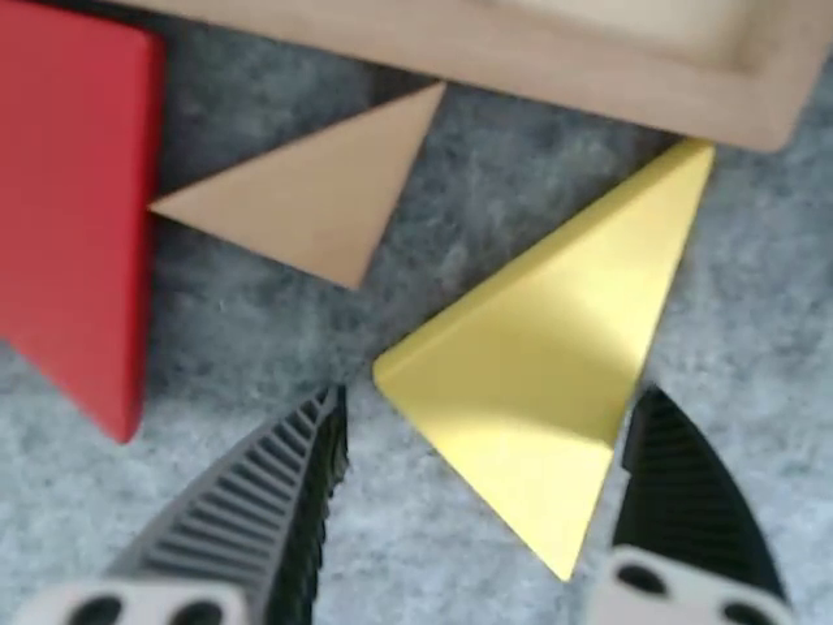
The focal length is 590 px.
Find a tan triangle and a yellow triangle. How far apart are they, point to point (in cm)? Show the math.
Tan triangle: at (307, 195), depth ≈ 9.7 cm
Yellow triangle: at (547, 352), depth ≈ 11.7 cm
Offset in the image plane ≈ 5.2 cm
Depth offset = 11.7 − 9.7 = 2.0 cm
Straight-line distance = √(offset in the image plane² + depth offset²) = √(5.2² + 2.0²) = 5.6 cm
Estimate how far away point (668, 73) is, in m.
0.094
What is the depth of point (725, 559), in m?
0.079
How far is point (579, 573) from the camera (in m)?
0.153
